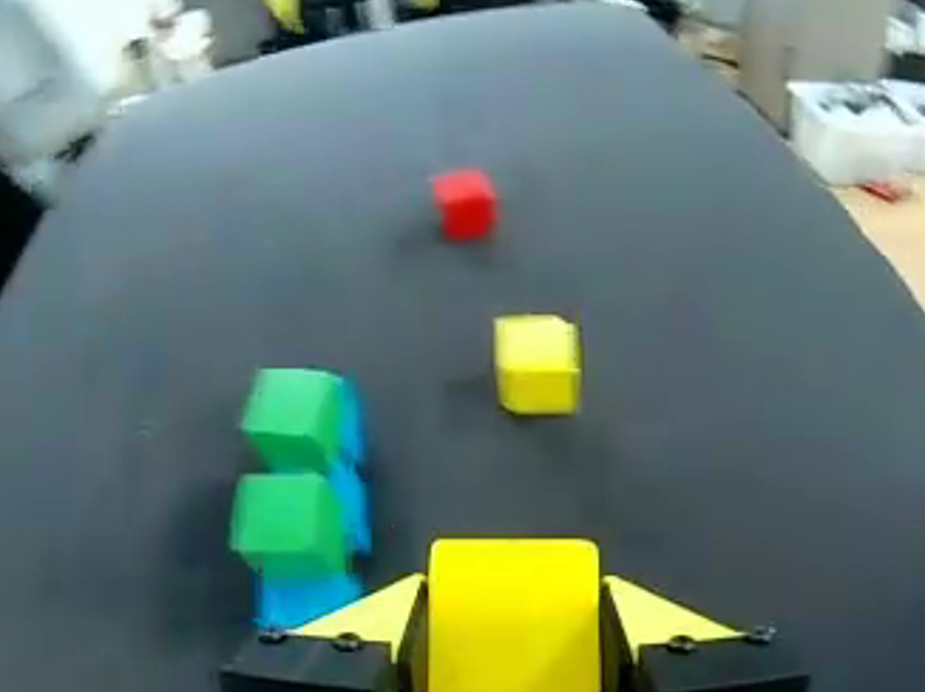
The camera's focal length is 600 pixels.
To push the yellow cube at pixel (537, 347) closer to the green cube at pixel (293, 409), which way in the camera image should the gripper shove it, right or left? left
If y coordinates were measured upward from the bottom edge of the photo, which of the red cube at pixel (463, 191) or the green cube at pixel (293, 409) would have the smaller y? the green cube
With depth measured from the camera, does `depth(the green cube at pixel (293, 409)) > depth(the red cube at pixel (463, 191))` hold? no
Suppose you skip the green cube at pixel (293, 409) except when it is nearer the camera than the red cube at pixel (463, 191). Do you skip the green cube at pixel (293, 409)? no
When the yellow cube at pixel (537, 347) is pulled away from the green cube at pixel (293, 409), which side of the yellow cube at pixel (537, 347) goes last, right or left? left
